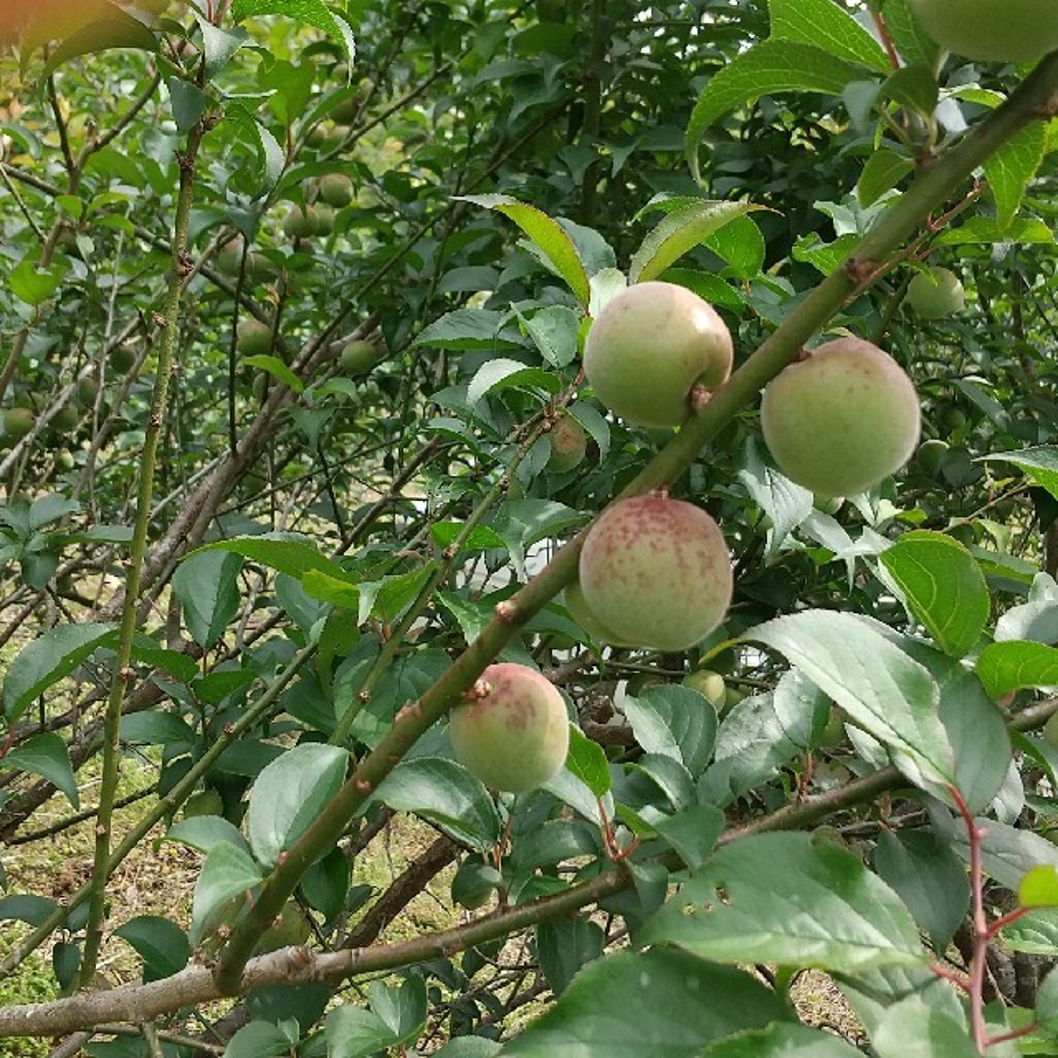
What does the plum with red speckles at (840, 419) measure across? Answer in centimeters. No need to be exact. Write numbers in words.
four centimetres
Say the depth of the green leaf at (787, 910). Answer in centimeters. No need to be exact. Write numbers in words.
forty-one centimetres
